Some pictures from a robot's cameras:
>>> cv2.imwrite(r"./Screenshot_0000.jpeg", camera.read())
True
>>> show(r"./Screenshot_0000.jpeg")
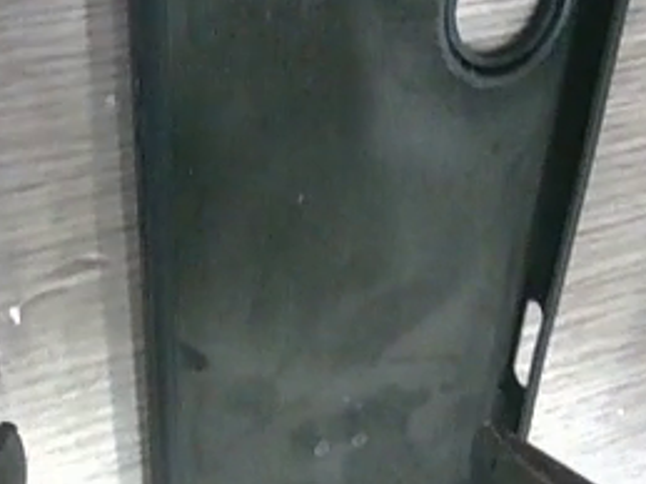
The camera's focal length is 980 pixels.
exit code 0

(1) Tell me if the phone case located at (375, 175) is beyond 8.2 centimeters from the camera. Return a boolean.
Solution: true
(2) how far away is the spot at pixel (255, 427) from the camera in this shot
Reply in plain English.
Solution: The camera sees the spot at pixel (255, 427) at a depth of 17.6 centimeters.
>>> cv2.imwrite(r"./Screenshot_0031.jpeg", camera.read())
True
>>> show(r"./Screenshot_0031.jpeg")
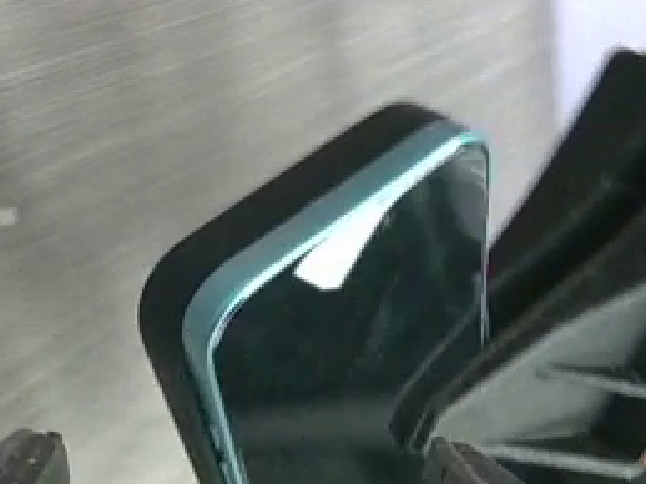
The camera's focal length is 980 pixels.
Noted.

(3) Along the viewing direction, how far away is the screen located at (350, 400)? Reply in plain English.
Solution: From the lens, the screen located at (350, 400) is about 19.9 centimeters away.
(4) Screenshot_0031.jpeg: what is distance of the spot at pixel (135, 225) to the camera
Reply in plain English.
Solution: The z-distance from the camera to the spot at pixel (135, 225) is 33.1 centimeters.
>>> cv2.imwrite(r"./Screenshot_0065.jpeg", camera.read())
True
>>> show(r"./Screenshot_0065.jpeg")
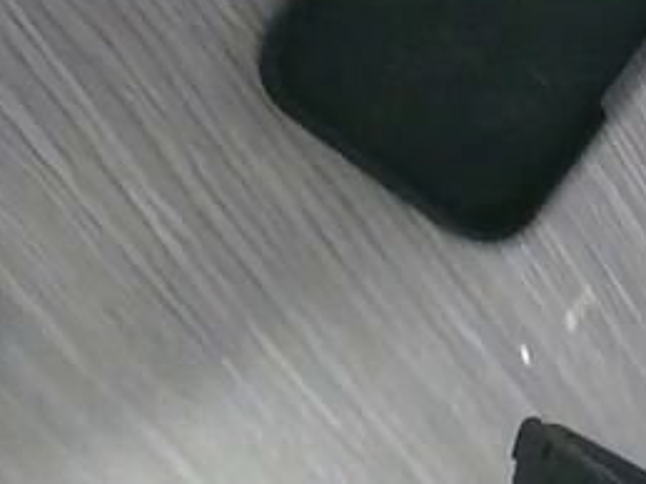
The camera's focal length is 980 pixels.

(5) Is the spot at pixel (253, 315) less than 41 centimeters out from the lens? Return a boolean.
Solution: true
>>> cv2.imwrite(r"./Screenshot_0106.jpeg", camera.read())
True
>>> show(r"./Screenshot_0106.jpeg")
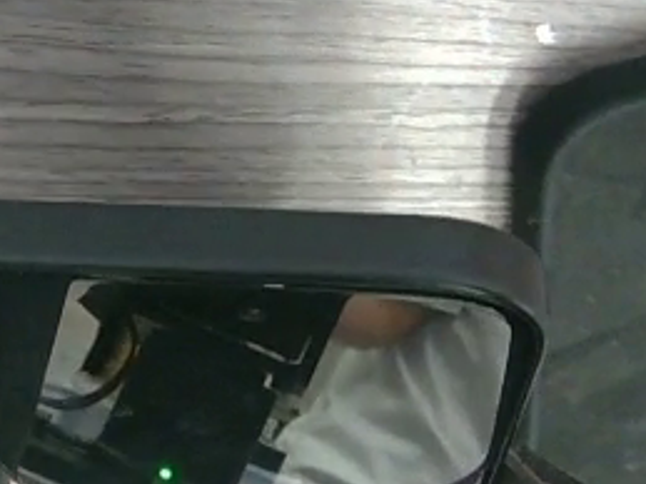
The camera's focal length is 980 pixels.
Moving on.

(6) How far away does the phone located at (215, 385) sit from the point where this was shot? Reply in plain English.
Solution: The scene depth at the phone located at (215, 385) is 11.1 centimeters.
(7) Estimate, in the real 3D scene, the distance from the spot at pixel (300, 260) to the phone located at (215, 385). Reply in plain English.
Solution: The 3D distance between the spot at pixel (300, 260) and the phone located at (215, 385) comes to 2.6 centimeters.
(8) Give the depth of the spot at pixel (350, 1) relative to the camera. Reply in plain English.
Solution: The scene depth at the spot at pixel (350, 1) is 15.2 centimeters.
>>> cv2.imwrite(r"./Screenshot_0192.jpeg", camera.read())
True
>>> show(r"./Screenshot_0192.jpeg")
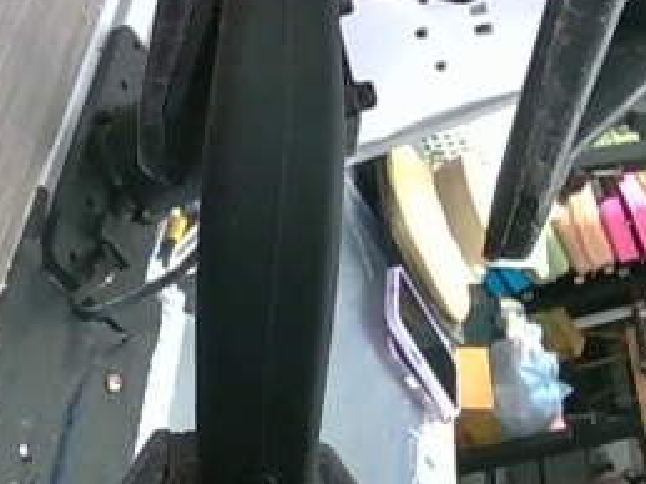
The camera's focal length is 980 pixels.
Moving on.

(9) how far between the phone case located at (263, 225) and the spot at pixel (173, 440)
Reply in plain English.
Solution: As the crow flies, the phone case located at (263, 225) to the spot at pixel (173, 440) is 5.8 centimeters.
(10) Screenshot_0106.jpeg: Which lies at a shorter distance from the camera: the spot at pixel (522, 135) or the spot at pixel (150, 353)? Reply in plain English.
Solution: Of the spot at pixel (522, 135) and the spot at pixel (150, 353), the shallower in depth is the spot at pixel (150, 353).
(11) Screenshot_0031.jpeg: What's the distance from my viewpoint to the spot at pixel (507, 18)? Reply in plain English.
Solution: The distance from the camera to the spot at pixel (507, 18) is 62.5 centimeters.
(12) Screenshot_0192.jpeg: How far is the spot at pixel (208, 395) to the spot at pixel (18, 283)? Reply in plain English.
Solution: Taking depth into account, the spot at pixel (208, 395) and the spot at pixel (18, 283) are 38.0 centimeters apart.
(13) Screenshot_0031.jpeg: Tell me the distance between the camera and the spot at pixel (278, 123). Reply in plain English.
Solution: The distance between the camera and the spot at pixel (278, 123) comes out to 40.4 centimeters.
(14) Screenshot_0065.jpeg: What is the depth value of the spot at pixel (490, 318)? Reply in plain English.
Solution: Relative to the camera, the spot at pixel (490, 318) sits at a depth of 24.3 centimeters.
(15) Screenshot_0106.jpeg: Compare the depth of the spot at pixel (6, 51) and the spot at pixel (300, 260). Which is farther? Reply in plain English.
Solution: Measured from the camera, the farther of the spot at pixel (6, 51) and the spot at pixel (300, 260) is the spot at pixel (6, 51).
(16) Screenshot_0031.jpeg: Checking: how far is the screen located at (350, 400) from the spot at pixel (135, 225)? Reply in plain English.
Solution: The screen located at (350, 400) and the spot at pixel (135, 225) are 15.4 centimeters apart.
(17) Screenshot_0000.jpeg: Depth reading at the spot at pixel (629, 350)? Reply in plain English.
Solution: The spot at pixel (629, 350) is at a depth of 21.8 centimeters.
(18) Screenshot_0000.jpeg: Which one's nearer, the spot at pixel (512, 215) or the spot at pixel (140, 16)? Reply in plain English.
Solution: Weighing the spot at pixel (512, 215) against the spot at pixel (140, 16) for camera distance, the nearer is the spot at pixel (140, 16).
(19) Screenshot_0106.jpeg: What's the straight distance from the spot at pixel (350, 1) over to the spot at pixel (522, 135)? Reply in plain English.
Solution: The spot at pixel (350, 1) and the spot at pixel (522, 135) sit about 4.3 centimeters from each other.
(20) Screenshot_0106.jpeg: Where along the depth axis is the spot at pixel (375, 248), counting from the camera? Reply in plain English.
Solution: In camera coordinates, the spot at pixel (375, 248) has a depth of 9.2 centimeters.
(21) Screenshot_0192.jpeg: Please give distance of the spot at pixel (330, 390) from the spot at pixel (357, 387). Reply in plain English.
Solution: The actual distance between the spot at pixel (330, 390) and the spot at pixel (357, 387) is close to 5.9 centimeters.
